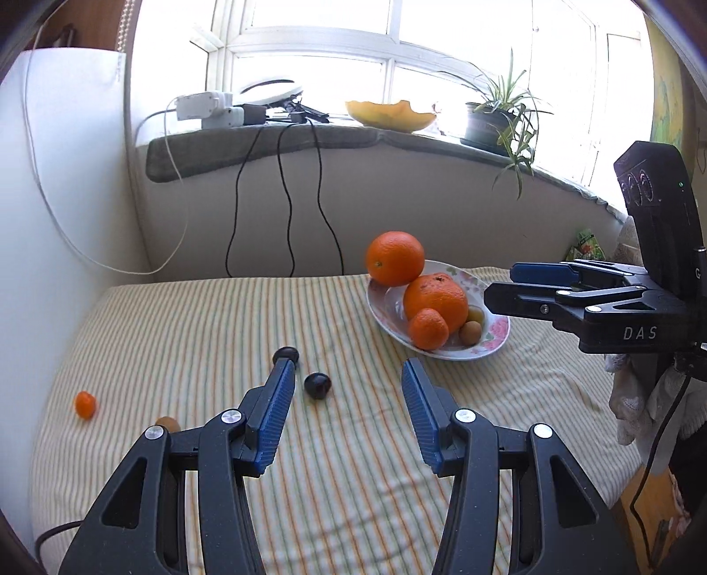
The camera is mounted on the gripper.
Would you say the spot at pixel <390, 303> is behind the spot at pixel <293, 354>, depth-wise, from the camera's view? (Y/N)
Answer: Y
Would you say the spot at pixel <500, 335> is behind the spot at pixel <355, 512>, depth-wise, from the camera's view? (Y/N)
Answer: Y
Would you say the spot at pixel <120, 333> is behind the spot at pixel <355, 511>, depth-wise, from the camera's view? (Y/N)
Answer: Y
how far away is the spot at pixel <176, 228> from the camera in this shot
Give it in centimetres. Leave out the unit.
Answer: 42.2
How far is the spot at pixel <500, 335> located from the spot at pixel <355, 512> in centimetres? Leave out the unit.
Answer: 22.9
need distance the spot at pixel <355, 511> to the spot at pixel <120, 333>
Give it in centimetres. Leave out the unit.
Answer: 31.7
